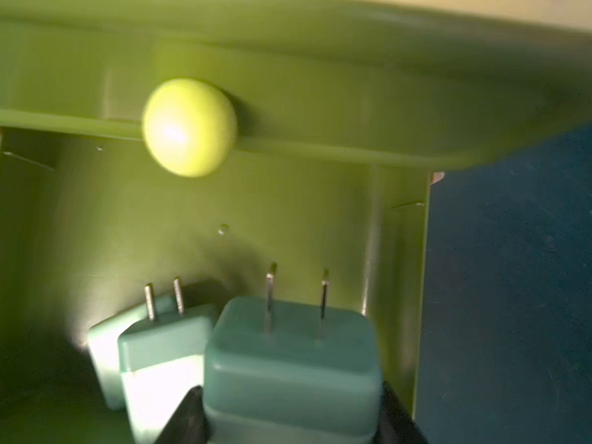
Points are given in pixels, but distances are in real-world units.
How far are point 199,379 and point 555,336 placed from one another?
0.300 meters

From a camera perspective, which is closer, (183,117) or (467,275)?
(183,117)

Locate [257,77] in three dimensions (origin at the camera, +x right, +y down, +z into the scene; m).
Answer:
(-0.009, -0.031, 0.075)

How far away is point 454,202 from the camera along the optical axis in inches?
11.75

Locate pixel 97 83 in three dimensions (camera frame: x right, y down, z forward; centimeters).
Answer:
(-5.0, -3.2, 8.0)

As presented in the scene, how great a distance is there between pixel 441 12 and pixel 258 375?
75mm

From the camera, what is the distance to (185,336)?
5.19 inches

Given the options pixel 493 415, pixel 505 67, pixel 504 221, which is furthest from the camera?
pixel 504 221

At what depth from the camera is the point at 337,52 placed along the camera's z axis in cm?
6.4

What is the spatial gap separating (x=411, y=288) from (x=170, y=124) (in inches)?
5.78

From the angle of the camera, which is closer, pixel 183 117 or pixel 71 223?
pixel 183 117

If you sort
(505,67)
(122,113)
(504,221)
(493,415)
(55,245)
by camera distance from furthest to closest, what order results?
(504,221), (493,415), (55,245), (122,113), (505,67)

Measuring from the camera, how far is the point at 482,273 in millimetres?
290

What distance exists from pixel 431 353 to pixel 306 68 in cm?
26.1

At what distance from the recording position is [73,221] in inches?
7.18

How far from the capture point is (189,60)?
0.232ft

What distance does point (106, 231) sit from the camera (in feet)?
0.596

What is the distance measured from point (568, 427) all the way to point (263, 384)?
0.323 metres

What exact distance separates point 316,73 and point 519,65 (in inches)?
1.50

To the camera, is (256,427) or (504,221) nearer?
(256,427)

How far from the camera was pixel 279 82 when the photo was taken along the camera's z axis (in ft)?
0.250

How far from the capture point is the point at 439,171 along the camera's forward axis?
12.1 cm

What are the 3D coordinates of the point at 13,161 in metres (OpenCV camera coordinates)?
(-0.134, -0.027, 0.147)
